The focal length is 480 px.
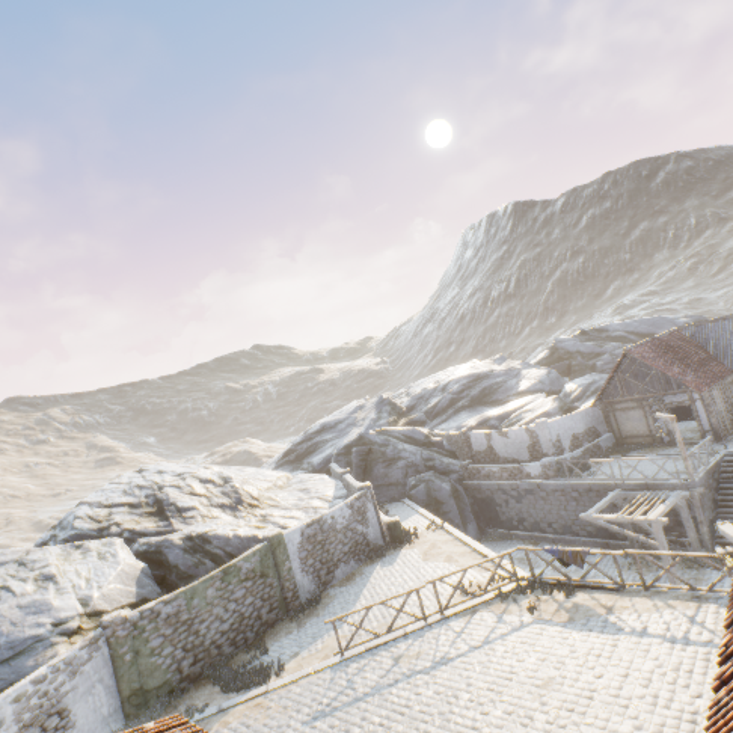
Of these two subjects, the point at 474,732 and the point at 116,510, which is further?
the point at 116,510

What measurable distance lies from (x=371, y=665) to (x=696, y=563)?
15.6 metres

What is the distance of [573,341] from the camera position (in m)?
48.9

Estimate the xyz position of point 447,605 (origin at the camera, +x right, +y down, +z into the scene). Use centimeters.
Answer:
(268, 800, 1651)

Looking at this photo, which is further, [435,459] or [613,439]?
[435,459]

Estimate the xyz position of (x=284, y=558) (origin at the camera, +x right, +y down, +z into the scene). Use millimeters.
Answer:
(-3381, 7876, 20055)

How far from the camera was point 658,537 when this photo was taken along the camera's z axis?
19968mm

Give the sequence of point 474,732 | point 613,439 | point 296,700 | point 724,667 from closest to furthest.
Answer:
point 724,667
point 474,732
point 296,700
point 613,439

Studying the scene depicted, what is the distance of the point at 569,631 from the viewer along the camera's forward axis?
13.8 metres

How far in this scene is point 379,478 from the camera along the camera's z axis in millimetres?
33970

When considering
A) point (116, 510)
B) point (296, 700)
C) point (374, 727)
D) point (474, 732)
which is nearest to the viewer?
point (474, 732)

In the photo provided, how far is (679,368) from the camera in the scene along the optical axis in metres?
27.1

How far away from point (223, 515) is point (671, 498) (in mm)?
21535

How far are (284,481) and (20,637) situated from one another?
2163 cm

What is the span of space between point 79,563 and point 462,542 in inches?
623

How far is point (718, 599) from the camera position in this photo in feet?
43.9

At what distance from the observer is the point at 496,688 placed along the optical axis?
40.7 ft

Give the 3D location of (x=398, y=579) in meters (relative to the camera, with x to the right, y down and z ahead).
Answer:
(1.32, 8.80, 20.28)

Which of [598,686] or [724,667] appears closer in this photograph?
[724,667]

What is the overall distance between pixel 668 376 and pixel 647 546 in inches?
370

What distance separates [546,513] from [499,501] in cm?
324

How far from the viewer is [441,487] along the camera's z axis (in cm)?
3176

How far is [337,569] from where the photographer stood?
22021 mm
